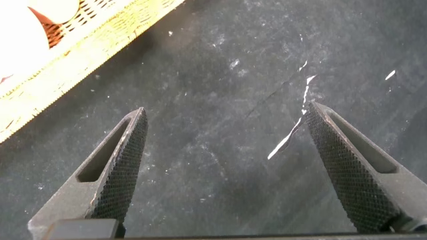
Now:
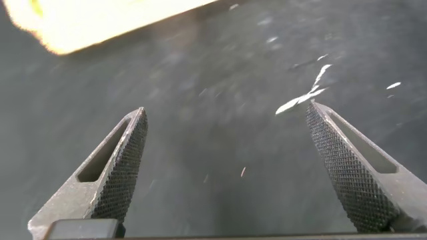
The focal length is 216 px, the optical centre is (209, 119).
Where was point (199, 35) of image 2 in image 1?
[135, 91]
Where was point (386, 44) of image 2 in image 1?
[370, 24]
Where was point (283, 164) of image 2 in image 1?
[294, 225]
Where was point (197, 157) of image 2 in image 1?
out of view
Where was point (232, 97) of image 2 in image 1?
[207, 164]
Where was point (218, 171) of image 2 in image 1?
out of view
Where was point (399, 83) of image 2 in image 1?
[396, 69]
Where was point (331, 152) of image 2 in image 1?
on the gripper
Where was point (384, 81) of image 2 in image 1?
[379, 73]
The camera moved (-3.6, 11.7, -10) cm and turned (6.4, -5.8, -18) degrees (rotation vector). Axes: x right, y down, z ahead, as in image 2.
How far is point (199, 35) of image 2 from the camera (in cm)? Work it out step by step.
Match in image 1: (135, 91)
Lens distortion: small
Without the rotation = (135, 91) rotated by (-6.4, 5.8, 18) degrees = (167, 98)
Parallax in y = 98 − 35 = 63 px
Pixels from centre = 98 − 119 = -21 px
Depth = (focal length × move down − pixels from centre × move ahead) ÷ parallax = (216 × 11.7 − (-21) × (-10)) ÷ 63 = (2527.2 − 210) ÷ 63 = 2317.2 ÷ 63 = 36.8 cm
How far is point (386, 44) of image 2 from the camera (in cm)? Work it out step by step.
Match in image 1: (370, 24)
Lens distortion: small
Without the rotation = (370, 24) rotated by (-6.4, 5.8, 18) degrees = (421, 104)
Parallax in y = 104 − 44 = 60 px
Pixels from centre = 104 − 119 = -15 px
Depth = (focal length × move down − pixels from centre × move ahead) ÷ parallax = (216 × 11.7 − (-15) × (-10)) ÷ 60 = (2527.2 − 150) ÷ 60 = 2377.2 ÷ 60 = 39.6 cm
